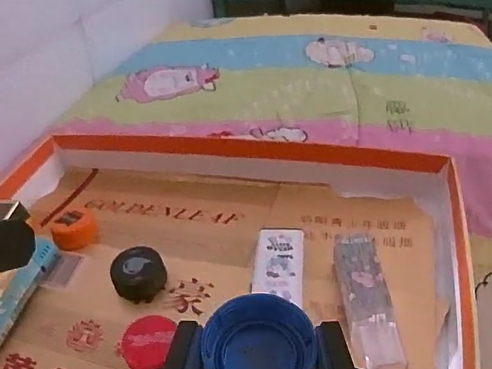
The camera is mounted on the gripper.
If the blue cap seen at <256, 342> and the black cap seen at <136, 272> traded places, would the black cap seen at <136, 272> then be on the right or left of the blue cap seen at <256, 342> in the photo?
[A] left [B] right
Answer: B
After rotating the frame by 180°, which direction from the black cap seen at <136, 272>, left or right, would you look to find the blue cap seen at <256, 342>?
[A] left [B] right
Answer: A
